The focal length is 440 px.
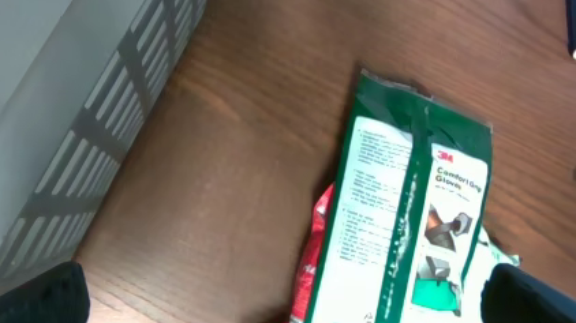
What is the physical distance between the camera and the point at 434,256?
1.173ft

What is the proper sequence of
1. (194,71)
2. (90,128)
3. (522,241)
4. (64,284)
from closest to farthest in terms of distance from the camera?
(64,284) → (90,128) → (194,71) → (522,241)

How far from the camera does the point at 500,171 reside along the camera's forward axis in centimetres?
43.0

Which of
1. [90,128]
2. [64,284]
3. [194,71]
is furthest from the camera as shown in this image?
[194,71]

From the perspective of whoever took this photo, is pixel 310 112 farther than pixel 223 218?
Yes

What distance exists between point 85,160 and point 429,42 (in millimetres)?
343

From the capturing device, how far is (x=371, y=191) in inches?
14.19

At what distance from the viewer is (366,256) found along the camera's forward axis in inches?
13.73

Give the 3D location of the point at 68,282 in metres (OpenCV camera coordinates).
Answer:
(-0.047, 0.026, 0.095)

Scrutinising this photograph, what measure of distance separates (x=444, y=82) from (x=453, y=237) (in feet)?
0.510

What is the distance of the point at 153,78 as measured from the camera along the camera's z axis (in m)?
0.292

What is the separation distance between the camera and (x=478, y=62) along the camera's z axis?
17.41 inches

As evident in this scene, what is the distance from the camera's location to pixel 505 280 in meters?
0.089

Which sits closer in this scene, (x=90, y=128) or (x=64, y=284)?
(x=64, y=284)

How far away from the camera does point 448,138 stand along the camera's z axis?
15.14 inches

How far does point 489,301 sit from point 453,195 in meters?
0.293

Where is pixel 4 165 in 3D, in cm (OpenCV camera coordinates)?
(-11.0, 0.2, 17.0)

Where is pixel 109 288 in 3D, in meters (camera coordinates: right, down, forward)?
(-0.142, 0.101, 0.357)

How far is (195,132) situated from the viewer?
38.4 centimetres

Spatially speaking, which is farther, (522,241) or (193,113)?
(522,241)

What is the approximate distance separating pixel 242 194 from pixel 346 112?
12.1 centimetres

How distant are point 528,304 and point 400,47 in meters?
0.381

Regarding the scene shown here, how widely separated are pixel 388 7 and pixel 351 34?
5.0 centimetres
